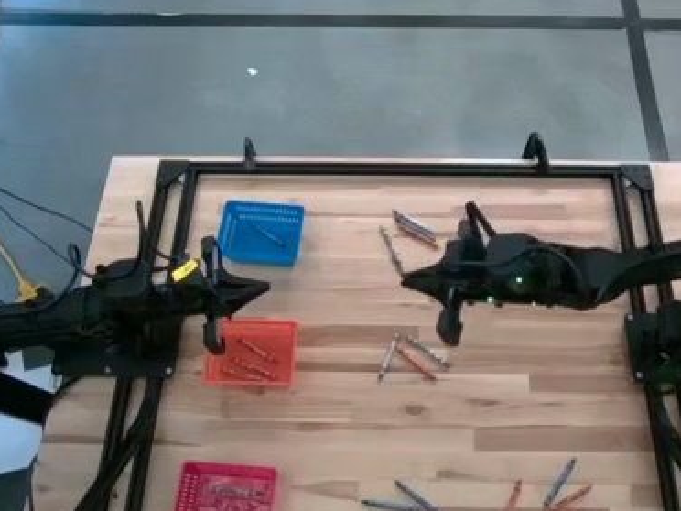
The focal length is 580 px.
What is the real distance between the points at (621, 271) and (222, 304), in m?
0.553
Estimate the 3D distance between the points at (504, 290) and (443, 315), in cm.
8.8
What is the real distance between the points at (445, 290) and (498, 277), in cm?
7.8
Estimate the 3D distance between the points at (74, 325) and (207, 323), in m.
0.197
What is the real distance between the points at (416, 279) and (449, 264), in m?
0.100
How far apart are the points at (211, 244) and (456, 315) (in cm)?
39.5
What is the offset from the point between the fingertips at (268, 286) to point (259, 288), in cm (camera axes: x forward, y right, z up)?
-1.0, -1.2, -0.2
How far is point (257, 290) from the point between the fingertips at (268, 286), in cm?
1.9
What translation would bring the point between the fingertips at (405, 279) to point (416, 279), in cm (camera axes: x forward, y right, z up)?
-1.9, 1.6, 0.1
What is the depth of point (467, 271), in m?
0.751
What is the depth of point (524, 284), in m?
0.725
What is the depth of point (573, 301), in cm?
74.1
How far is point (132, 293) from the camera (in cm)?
78.9
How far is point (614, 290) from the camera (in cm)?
73.7
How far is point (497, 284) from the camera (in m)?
0.784
